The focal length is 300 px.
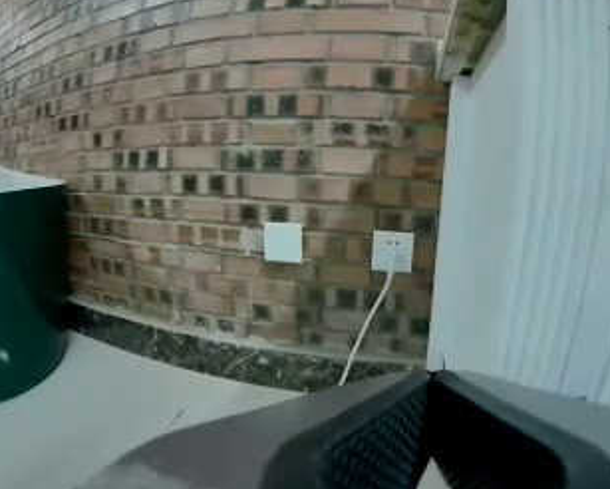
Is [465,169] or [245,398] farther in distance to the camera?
[245,398]

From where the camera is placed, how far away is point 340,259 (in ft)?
2.101

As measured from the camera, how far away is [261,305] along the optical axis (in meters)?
0.740

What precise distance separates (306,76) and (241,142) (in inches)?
7.80

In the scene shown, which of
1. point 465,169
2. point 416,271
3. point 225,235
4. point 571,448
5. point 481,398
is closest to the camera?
point 571,448

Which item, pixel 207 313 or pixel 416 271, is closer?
pixel 416 271

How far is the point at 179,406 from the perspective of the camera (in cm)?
72.9

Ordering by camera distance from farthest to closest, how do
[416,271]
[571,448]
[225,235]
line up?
[225,235] → [416,271] → [571,448]

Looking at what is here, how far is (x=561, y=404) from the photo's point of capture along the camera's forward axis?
57mm

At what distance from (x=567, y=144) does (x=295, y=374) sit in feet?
2.458

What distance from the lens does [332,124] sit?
0.578 m

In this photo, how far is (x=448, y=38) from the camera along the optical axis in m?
0.303

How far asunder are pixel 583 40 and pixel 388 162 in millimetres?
476

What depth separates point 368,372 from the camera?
67.4 centimetres

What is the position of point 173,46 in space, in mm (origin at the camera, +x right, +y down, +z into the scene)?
(-350, -457, 670)

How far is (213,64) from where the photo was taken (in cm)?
64.0

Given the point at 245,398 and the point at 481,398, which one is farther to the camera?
the point at 245,398

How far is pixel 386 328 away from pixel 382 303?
0.065 metres

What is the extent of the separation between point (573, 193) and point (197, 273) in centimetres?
79.2

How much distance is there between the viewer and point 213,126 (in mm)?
674

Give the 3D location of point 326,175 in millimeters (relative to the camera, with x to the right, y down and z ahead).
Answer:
(40, -138, 608)

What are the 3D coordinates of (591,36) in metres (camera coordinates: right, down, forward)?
(0.134, -0.108, 0.082)

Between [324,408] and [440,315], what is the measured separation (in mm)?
553
